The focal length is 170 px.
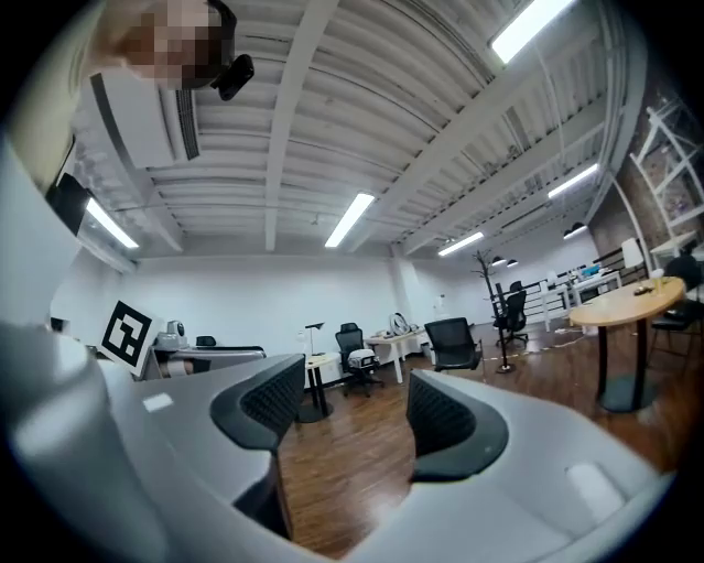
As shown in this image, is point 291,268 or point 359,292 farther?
point 359,292

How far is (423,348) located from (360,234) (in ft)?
9.251

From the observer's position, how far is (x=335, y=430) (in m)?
1.396

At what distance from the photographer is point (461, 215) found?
2628 millimetres

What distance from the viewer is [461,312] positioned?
4.818 metres

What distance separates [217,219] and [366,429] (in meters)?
3.381

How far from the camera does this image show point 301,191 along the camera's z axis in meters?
2.018

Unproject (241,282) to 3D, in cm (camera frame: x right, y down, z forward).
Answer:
(-185.0, 2.7, 250.0)

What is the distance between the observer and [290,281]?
2.881 m

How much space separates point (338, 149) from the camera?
151.1 cm

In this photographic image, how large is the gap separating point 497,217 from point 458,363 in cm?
400.9

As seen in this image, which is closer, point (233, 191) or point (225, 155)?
point (225, 155)

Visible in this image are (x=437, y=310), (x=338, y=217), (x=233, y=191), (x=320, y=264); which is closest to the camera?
(x=233, y=191)

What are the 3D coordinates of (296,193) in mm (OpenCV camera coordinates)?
(-761, -1206, 2050)

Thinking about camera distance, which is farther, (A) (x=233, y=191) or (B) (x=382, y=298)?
(B) (x=382, y=298)

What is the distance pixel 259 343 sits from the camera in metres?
2.401

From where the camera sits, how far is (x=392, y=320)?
281.5 cm

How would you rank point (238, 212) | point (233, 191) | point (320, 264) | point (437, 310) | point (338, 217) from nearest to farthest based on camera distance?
point (233, 191)
point (238, 212)
point (338, 217)
point (320, 264)
point (437, 310)

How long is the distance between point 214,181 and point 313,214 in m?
1.496

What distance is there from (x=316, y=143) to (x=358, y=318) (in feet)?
9.652

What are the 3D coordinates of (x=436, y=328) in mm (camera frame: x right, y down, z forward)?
(899, 509, 1612)

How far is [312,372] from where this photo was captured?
2.144 m

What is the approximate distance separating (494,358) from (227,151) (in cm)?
448.9
